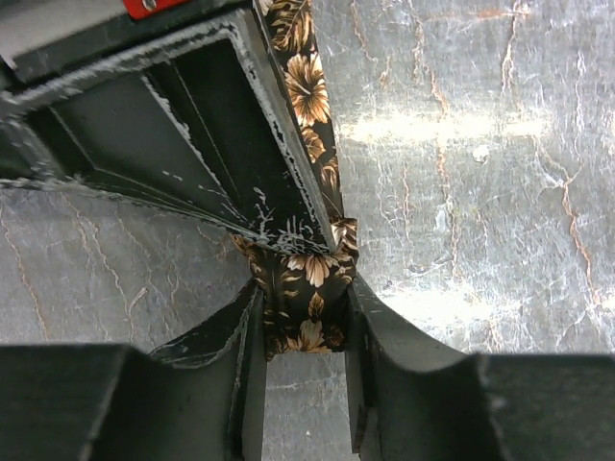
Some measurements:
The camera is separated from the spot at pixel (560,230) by 152 millimeters.
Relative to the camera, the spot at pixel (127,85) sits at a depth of 84 millimeters.
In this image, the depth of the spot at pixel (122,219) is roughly 152 millimeters.
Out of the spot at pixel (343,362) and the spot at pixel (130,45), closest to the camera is the spot at pixel (130,45).
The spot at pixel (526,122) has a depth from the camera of 148 millimeters.
